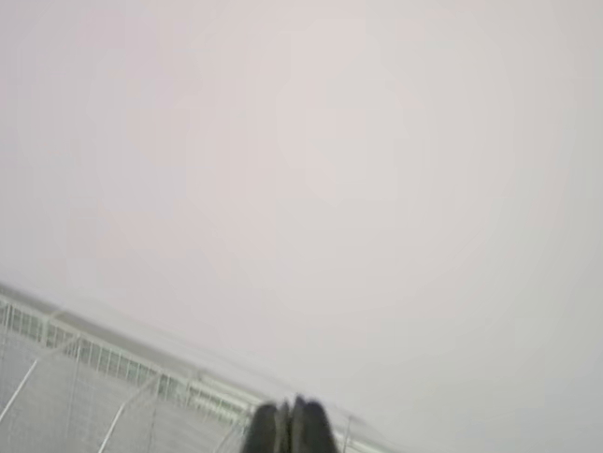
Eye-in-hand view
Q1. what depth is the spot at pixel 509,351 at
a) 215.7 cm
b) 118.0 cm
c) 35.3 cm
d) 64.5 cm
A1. d) 64.5 cm

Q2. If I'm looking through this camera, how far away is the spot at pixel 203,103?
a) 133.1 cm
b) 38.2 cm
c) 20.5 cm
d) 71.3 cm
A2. d) 71.3 cm

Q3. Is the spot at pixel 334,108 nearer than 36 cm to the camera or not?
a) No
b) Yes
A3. a) No

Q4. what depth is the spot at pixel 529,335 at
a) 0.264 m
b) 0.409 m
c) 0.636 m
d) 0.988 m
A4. c) 0.636 m

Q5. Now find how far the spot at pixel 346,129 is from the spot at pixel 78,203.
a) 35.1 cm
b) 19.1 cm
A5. a) 35.1 cm

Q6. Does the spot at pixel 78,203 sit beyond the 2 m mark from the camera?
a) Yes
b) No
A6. b) No

